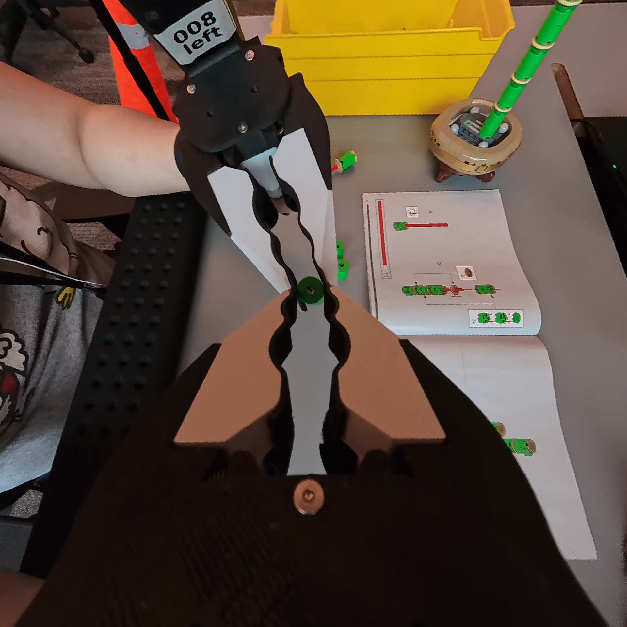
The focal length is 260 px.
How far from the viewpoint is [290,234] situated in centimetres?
33.9

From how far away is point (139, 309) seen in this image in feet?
0.952

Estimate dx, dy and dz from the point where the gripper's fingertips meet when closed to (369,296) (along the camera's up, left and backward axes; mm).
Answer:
(6, -66, -147)

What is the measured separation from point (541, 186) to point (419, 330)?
0.264 metres

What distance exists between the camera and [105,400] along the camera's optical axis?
0.857 ft

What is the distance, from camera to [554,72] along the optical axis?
1.343 ft

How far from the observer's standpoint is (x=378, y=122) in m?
0.392

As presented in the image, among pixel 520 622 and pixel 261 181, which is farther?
pixel 261 181

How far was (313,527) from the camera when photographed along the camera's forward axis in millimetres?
46

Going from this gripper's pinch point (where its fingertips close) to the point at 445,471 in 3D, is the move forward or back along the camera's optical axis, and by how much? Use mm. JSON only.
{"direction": "back", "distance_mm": 96}

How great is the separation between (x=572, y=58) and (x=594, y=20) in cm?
11.2

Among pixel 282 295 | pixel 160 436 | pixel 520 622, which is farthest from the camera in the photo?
pixel 282 295

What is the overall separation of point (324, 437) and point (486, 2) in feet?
1.860

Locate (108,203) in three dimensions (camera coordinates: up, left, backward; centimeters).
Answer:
(19.9, 37.2, -47.7)

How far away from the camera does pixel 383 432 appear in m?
0.065

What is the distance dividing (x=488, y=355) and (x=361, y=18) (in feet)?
1.836

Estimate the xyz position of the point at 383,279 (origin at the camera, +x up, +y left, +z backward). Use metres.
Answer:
(0.040, -0.082, -0.307)

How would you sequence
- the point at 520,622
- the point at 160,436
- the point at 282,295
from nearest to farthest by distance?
1. the point at 520,622
2. the point at 160,436
3. the point at 282,295

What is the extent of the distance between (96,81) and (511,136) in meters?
2.248

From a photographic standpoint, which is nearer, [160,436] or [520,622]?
[520,622]

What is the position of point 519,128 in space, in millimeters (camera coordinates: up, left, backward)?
(215, -240, -307)

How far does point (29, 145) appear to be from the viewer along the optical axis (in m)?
0.291

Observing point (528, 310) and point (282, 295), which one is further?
point (528, 310)

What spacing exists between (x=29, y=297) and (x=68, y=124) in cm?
20.3

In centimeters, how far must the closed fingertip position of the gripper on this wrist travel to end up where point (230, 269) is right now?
20.5

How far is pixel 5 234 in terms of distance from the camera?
0.265 m

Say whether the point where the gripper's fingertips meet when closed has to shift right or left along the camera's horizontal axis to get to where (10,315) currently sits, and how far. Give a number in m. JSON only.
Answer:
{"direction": "left", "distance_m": 0.295}
